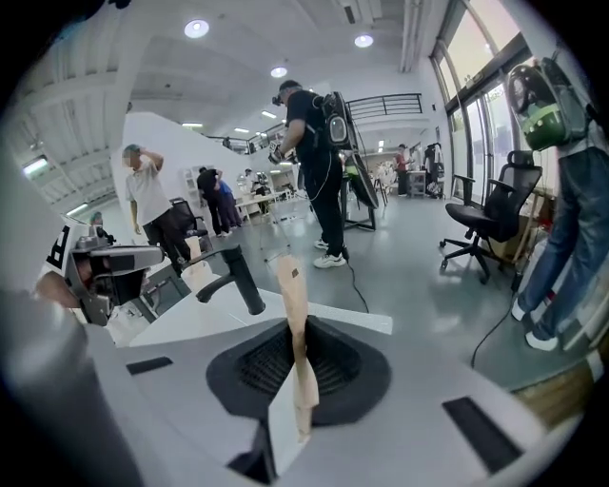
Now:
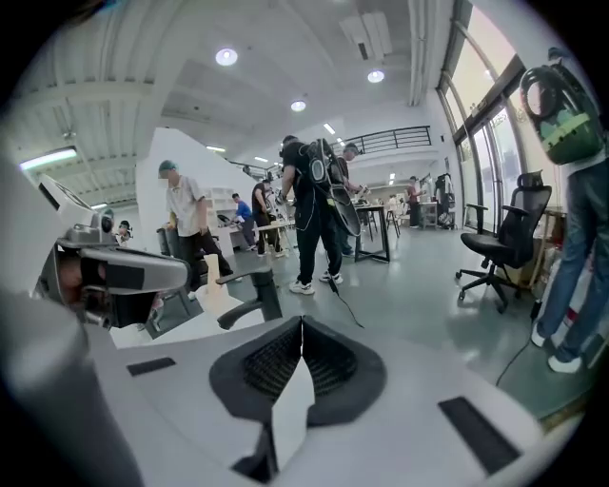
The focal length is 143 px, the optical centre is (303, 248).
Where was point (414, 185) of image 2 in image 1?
[403, 154]
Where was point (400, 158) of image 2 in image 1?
[389, 125]
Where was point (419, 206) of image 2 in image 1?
[407, 175]
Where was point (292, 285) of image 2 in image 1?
[282, 258]
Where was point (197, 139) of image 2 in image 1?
[171, 118]
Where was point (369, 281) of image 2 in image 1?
[355, 249]
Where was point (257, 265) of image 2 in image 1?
[246, 242]
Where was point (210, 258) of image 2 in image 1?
[191, 240]
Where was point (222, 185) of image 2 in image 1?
[202, 163]
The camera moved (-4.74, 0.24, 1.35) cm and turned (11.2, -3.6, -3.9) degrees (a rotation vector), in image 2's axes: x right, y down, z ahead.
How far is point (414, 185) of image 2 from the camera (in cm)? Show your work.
Same point in image 1: (403, 154)
Lens distortion: too large to triangulate
Depth ~ 344.4 cm
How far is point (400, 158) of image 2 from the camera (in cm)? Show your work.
Same point in image 1: (389, 125)
Lens distortion: too large to triangulate
Depth ~ 404.2 cm
